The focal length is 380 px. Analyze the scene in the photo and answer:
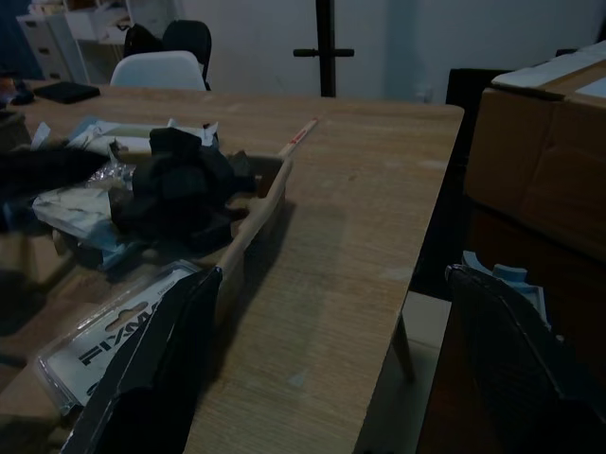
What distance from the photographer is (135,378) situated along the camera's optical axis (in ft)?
0.216

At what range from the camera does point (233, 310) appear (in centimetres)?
27.5

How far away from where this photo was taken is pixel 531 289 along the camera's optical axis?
0.929 ft

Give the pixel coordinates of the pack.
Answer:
(122, 331)

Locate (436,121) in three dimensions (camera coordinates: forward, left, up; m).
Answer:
(0.550, -0.199, 0.150)

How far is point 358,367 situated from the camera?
22.8 cm

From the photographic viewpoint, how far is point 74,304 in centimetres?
28.0

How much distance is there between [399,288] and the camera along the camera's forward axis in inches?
11.07

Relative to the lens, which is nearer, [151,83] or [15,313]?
[15,313]

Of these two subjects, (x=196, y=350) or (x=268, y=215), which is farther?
(x=268, y=215)

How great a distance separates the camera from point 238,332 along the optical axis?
10.18 inches

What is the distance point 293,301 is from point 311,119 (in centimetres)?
37.7

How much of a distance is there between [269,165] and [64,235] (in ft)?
0.598

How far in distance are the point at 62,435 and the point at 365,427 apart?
155mm

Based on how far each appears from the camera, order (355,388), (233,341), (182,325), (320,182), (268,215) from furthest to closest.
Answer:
(320,182) → (268,215) → (233,341) → (355,388) → (182,325)

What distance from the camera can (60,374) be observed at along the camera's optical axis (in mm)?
219

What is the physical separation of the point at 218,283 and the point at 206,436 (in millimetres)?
136

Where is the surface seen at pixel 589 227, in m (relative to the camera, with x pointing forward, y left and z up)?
(0.306, -0.234, -0.001)
